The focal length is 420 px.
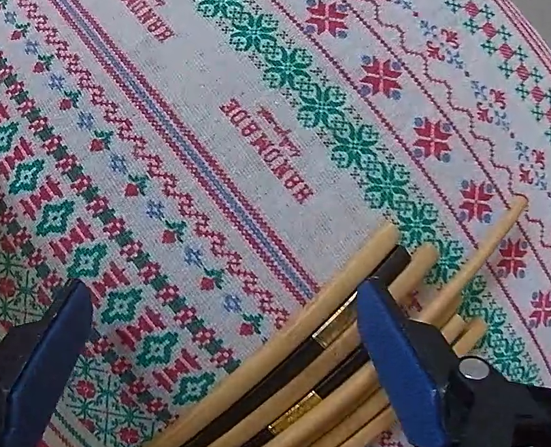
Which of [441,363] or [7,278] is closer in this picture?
[441,363]

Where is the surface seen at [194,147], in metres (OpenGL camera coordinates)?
(-0.026, 0.024, -0.131)

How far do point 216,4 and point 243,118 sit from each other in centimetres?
4.4

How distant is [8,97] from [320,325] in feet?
0.438

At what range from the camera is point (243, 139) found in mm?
133

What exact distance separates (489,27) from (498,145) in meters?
0.050

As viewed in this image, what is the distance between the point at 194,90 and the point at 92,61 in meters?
0.039

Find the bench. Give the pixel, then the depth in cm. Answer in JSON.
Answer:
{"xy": [159, 20], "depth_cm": 13.0}

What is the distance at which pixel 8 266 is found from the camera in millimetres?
123

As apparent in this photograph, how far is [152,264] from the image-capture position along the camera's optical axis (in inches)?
5.07

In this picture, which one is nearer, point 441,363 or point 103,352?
point 441,363

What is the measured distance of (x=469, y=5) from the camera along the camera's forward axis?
0.474 ft

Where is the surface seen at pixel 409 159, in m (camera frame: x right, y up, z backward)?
(0.047, 0.021, -0.140)

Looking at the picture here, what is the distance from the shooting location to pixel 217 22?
5.22 inches

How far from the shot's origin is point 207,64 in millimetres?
132

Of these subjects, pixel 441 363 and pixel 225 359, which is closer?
pixel 441 363

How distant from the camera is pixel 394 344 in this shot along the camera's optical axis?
0.094 m

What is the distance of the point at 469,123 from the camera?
0.470 ft
